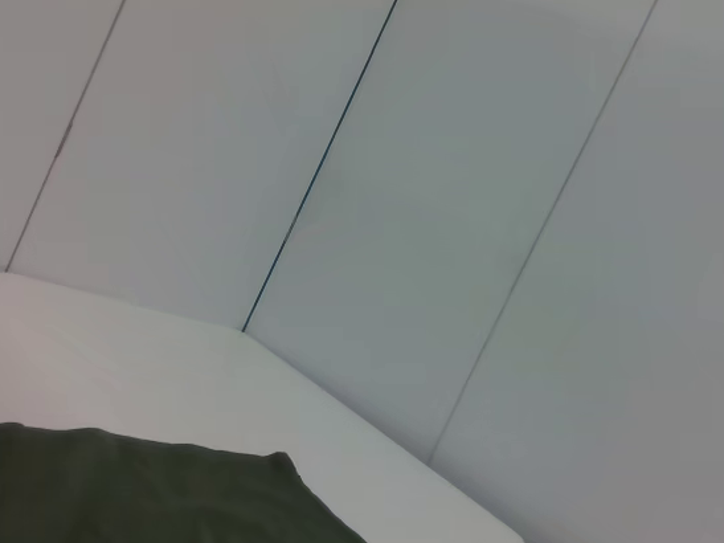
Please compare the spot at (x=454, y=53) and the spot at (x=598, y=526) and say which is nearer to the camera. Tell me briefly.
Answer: Should be the spot at (x=598, y=526).
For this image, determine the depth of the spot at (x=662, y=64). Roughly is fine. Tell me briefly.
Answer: Somewhere near 100 cm.
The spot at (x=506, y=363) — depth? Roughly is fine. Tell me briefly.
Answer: Maybe 103 cm.
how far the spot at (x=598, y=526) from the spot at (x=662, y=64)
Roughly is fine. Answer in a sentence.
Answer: I get 56 cm.
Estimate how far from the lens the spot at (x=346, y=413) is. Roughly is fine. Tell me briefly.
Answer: Roughly 109 cm.
